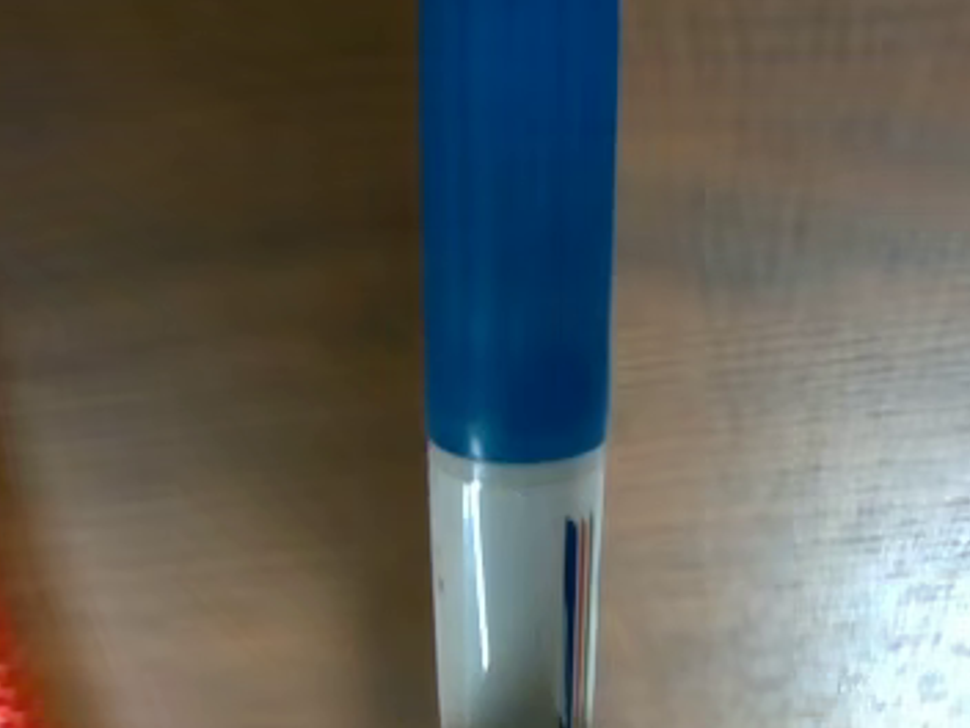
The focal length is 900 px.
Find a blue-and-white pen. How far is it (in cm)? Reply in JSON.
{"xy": [519, 23], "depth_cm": 6.4}
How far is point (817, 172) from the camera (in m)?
0.09
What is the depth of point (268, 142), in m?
0.10
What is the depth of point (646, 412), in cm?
10.5
